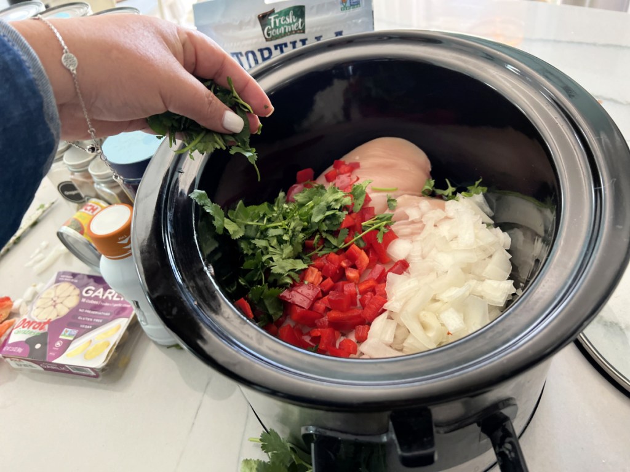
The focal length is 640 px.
How far do you reckon the raw chicken breast seen at [389, 168] is from the white plastic container seen at [124, 267]? [cm] Round it. Answer in a sentence. -> They're about 23 cm apart.
